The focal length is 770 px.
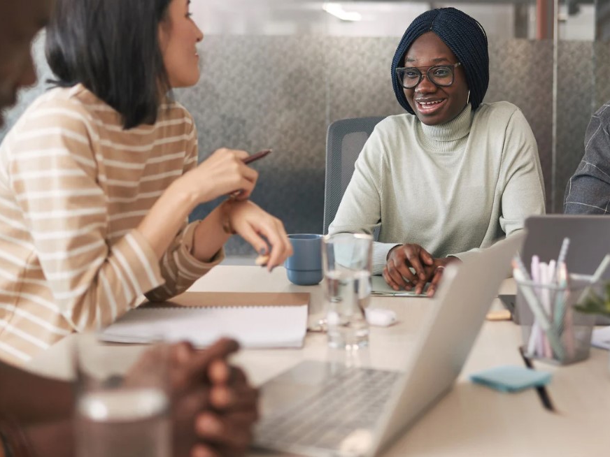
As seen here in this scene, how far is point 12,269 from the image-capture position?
1.26 m

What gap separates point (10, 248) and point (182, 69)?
455 mm

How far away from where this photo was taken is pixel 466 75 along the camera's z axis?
2041 mm

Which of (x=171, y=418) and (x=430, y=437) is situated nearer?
(x=171, y=418)

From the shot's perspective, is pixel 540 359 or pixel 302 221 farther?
pixel 302 221

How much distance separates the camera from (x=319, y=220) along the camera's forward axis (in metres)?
3.95

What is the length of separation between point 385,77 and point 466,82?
5.90ft

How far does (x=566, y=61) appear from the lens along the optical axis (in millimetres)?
3767

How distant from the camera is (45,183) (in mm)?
1195

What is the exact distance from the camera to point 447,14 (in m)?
2.04

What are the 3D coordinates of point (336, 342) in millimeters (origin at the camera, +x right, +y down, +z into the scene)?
(46, 165, 1122)

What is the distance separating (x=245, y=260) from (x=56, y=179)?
113 inches

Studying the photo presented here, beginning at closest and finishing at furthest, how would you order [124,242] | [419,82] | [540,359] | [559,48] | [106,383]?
[106,383] → [540,359] → [124,242] → [419,82] → [559,48]

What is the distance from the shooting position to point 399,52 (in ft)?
6.87

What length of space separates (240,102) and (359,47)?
655 millimetres

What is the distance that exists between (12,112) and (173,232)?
119 inches

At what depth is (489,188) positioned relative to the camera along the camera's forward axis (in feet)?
6.76

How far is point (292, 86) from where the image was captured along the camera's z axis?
12.7 feet

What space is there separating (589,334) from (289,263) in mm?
717

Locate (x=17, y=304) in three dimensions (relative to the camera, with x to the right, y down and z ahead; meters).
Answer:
(-0.46, 0.12, 1.27)

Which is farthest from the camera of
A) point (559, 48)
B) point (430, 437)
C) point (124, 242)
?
point (559, 48)

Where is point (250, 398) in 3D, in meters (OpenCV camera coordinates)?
(-0.05, 0.16, 0.72)

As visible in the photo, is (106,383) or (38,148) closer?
(106,383)
